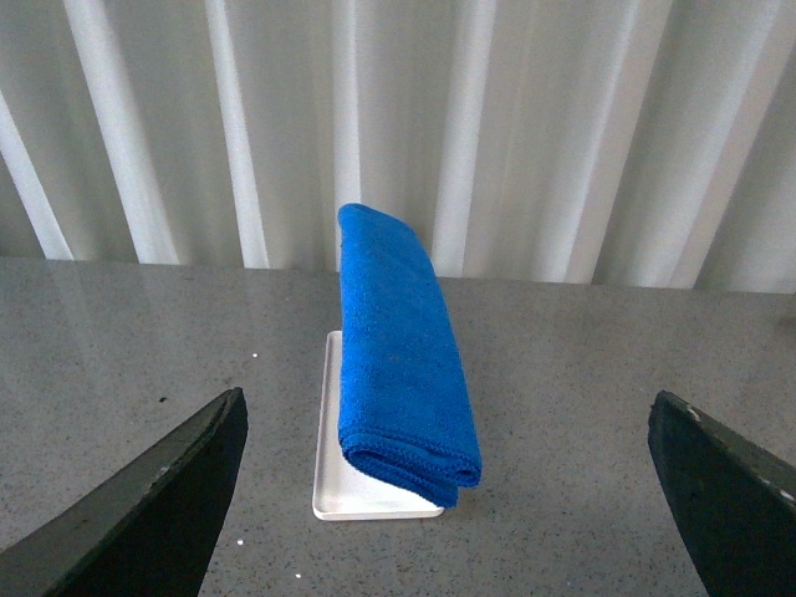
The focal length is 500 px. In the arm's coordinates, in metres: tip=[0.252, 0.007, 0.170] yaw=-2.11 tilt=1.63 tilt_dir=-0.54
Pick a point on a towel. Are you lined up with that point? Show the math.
Towel: at (398, 350)
Where the gripper would land if lowered straight down: below the image
Offset right in the image ≈ -0.004 m
Offset up in the image ≈ 0.218 m
Image right, in the arm's axes = (cos(yaw), sin(yaw)) = (cos(-2.11), sin(-2.11)) = (-0.513, -0.858)
Image up, in the arm's axes = (-sin(yaw), cos(yaw)) = (0.858, -0.513)
Move = offset right × image right + offset up × image up = -0.004 × (-0.513, -0.858) + 0.218 × (0.858, -0.513) = (0.189, -0.108) m
Goal = tip + move = (0.252, 0.007) + (0.189, -0.108) = (0.441, -0.101) m
Length of the move = √(0.189² + (-0.108)²) = 0.218 m
Lined up (within 0.02 m)? 0.218 ≥ 0.02, so no
